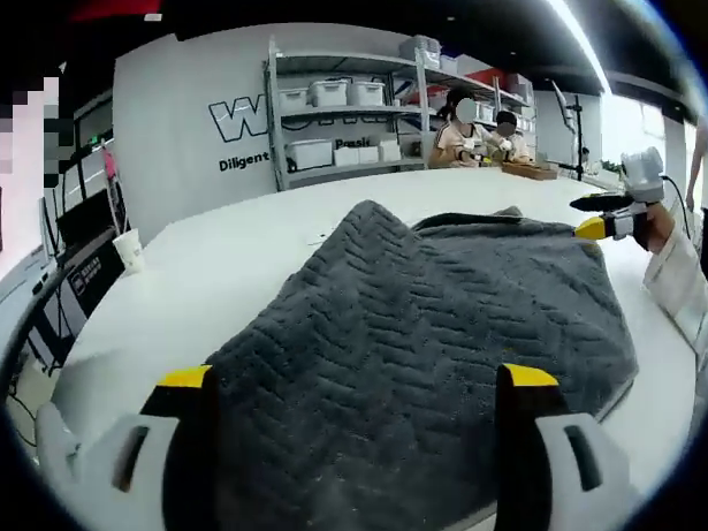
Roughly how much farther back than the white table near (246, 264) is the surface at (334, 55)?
123.5 cm
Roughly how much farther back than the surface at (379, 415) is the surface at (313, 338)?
5.0 cm
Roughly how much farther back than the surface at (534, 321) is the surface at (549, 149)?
345.6 cm
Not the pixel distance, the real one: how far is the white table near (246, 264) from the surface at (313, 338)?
22.1 cm
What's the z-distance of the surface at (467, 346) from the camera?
16.7 cm
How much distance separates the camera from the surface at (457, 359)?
15.9 cm
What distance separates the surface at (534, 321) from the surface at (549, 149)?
602.5 cm
